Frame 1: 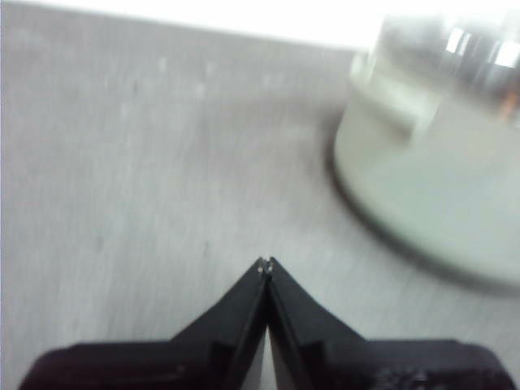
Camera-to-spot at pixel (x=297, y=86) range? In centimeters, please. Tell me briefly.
The depth is 53.7 cm.
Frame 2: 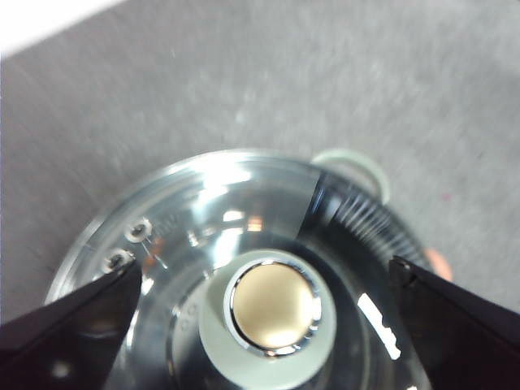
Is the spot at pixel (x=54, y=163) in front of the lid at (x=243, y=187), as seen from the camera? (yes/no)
No
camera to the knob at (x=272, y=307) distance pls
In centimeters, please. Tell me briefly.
About 17.3 cm.
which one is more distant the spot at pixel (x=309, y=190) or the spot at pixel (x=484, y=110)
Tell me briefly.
Probably the spot at pixel (x=484, y=110).
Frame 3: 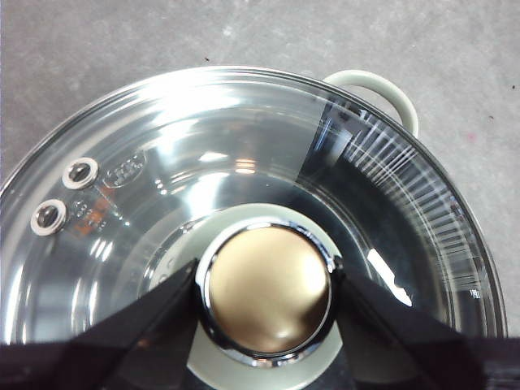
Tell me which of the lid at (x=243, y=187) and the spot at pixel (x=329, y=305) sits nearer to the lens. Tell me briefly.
The spot at pixel (x=329, y=305), by the look of it.
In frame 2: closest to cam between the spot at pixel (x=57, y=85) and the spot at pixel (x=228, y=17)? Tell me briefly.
The spot at pixel (x=57, y=85) is nearer.
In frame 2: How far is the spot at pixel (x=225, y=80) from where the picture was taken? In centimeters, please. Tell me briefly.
Maybe 49.2 cm.
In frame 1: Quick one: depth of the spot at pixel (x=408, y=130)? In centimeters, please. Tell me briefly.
The depth is 24.8 cm.
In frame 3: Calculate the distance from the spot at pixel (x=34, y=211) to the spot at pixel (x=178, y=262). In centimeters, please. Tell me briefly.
Around 8.7 cm.
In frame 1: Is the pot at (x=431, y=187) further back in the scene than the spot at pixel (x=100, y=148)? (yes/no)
No
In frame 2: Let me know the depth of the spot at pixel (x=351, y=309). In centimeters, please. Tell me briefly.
It's about 31.0 cm away.
